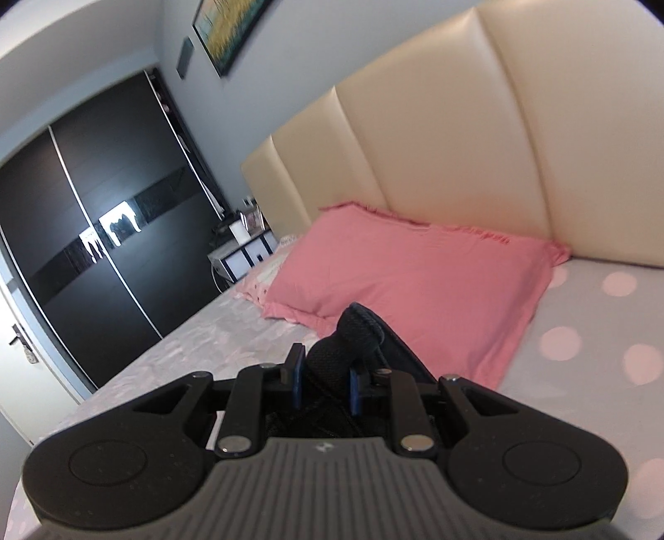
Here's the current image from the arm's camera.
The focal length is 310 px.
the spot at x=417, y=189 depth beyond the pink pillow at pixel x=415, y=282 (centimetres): 19
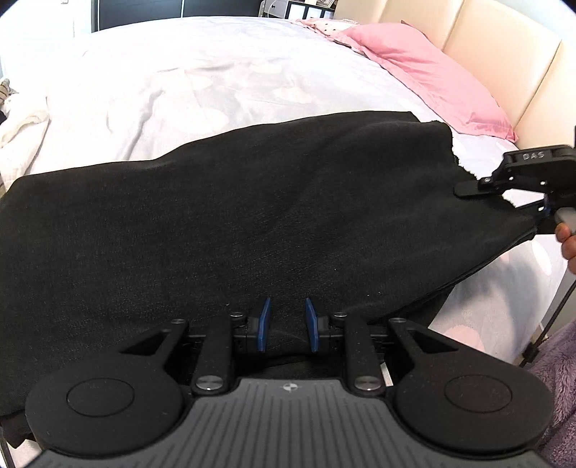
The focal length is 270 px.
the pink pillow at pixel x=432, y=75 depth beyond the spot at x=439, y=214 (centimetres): 45
